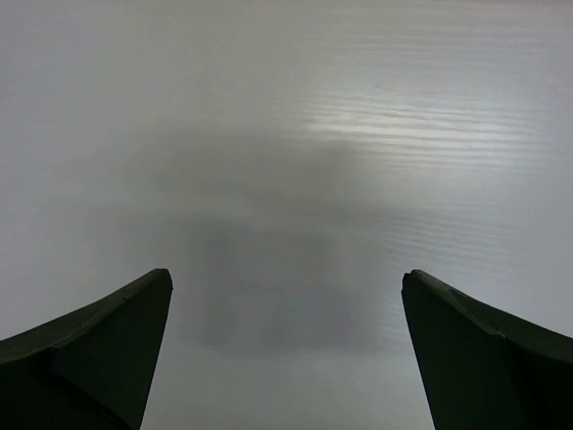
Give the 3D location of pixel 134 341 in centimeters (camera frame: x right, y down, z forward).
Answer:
(-4.3, 3.6, 11.3)

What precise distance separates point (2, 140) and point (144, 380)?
19.8cm

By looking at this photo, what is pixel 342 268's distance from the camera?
0.747 feet

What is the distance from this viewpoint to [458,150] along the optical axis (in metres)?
0.211

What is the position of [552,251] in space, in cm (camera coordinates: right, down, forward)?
(14.4, 2.0, 21.3)

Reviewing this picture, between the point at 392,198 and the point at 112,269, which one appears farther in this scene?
the point at 112,269

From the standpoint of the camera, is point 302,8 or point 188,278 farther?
point 188,278

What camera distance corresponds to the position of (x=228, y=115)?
0.223m

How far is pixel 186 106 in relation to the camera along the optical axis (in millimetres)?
224

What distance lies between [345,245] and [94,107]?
163 millimetres

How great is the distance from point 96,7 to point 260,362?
0.223 meters

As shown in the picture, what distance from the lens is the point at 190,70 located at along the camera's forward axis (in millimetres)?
221

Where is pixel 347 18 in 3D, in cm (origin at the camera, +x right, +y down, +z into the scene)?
(3.2, -10.2, 20.8)

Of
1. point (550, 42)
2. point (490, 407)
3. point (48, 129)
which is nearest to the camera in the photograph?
point (490, 407)

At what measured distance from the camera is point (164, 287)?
0.467 ft

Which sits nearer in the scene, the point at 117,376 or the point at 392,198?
the point at 117,376

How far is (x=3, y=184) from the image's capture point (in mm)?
244

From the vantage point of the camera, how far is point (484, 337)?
8.7 cm

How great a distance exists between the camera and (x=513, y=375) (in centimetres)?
7.6

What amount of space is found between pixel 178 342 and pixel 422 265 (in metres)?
0.153

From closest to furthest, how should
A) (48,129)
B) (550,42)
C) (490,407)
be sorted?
(490,407) < (550,42) < (48,129)

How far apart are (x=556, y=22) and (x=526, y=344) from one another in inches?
7.52
